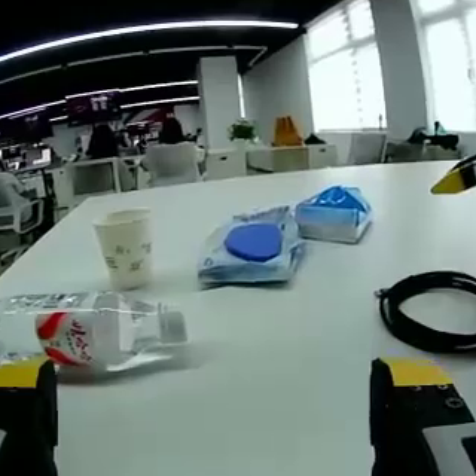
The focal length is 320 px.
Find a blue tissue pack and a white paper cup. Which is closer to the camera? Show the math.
Blue tissue pack: at (253, 249), depth ≈ 40.6 cm
White paper cup: at (125, 237), depth ≈ 34.2 cm
Comparison: 34.2 < 40.6
Closer to the camera: white paper cup
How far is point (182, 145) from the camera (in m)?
2.784
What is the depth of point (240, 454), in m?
0.141
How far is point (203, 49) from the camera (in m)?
5.024
